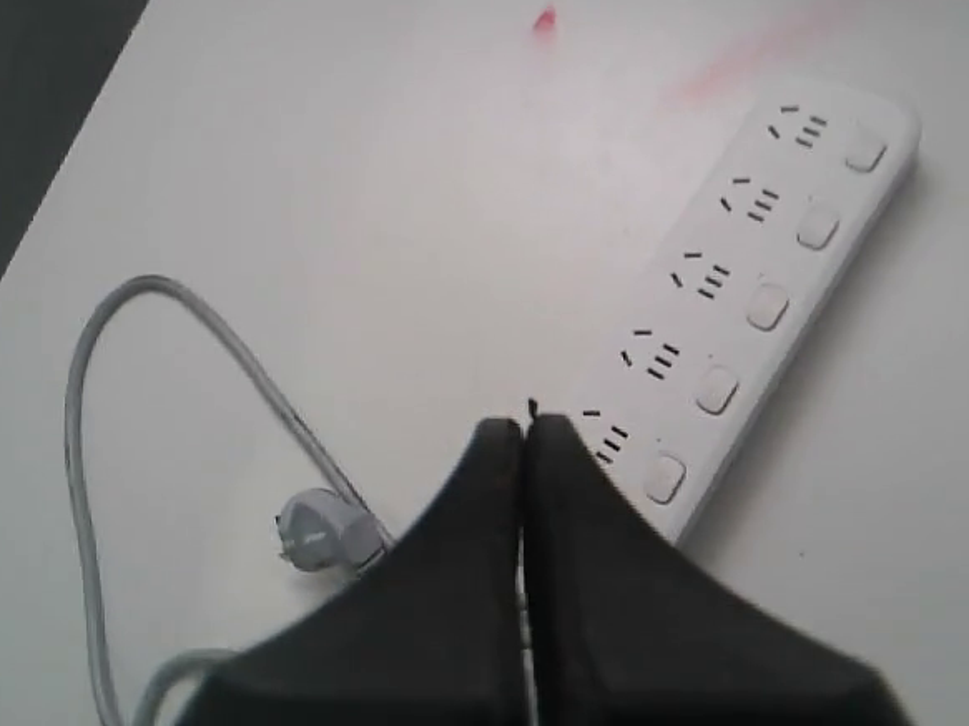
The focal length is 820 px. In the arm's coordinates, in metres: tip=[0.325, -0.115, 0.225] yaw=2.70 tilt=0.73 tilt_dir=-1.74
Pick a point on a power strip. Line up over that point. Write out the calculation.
Power strip: at (753, 278)
Where the gripper would land: (655, 558)
Error right in the image ~ 0.049 m
Error up in the image ~ 0.111 m
Image right, in the arm's axes = (cos(yaw), sin(yaw)) = (cos(2.70), sin(2.70)) = (-0.904, 0.427)
Image up, in the arm's axes = (-sin(yaw), cos(yaw)) = (-0.427, -0.904)
Move = error right * image right + error up * image up = 0.049 * (-0.904, 0.427) + 0.111 * (-0.427, -0.904) = (-0.092, -0.079) m
Goal = tip + move = (0.325, -0.115) + (-0.092, -0.079) = (0.233, -0.194) m
Distance to move = sqrt((-0.092)**2 + (-0.079)**2) = 0.121 m
Already lined up (within 0.02 m)? 0.121 >= 0.02, so no
